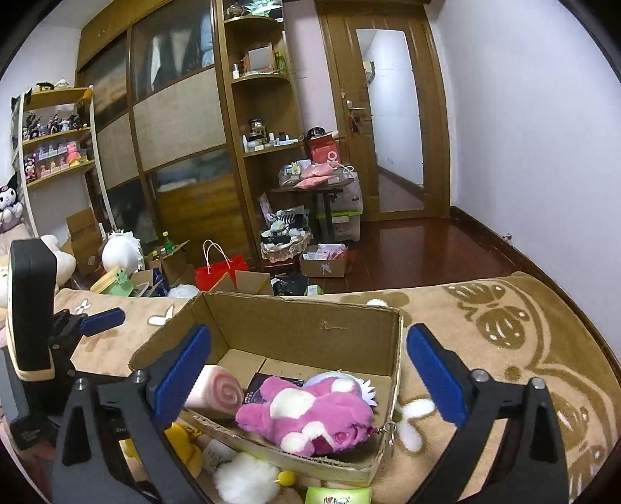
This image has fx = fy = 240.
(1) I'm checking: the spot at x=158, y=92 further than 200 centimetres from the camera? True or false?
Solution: False
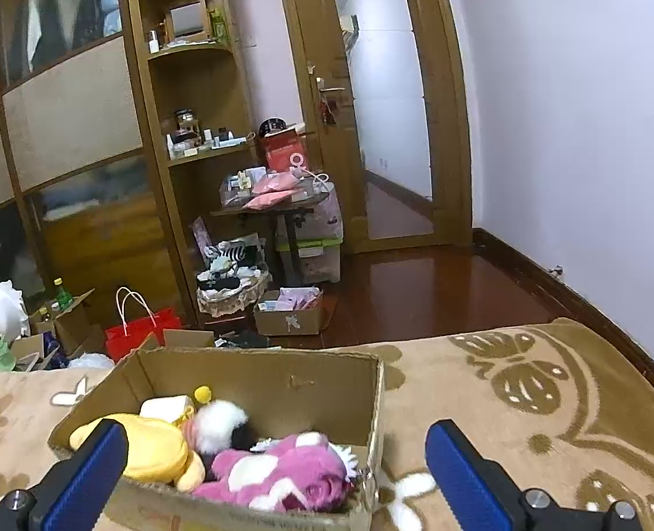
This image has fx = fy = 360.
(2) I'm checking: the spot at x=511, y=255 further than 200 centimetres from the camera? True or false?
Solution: False
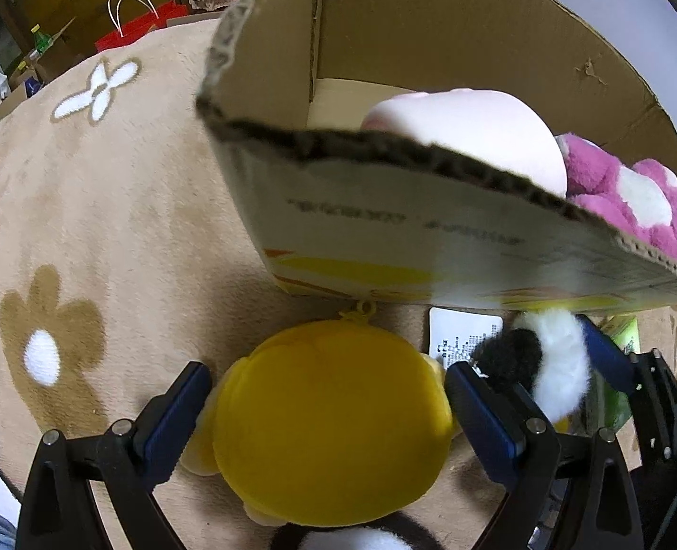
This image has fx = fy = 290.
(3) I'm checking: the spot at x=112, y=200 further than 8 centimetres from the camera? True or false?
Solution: True
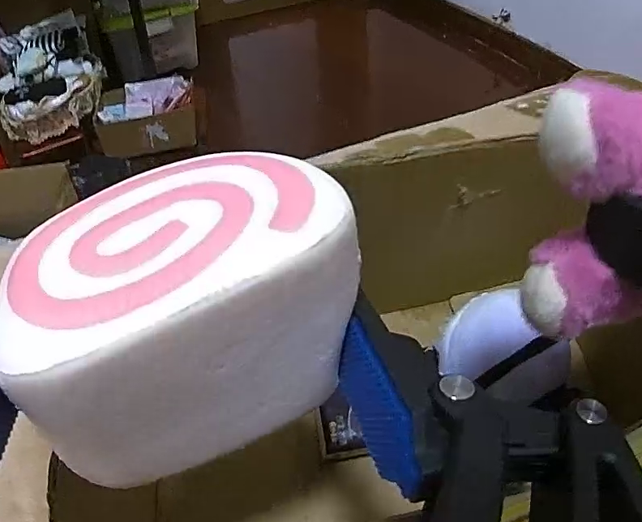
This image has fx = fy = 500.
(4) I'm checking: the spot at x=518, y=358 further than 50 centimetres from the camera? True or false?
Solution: False
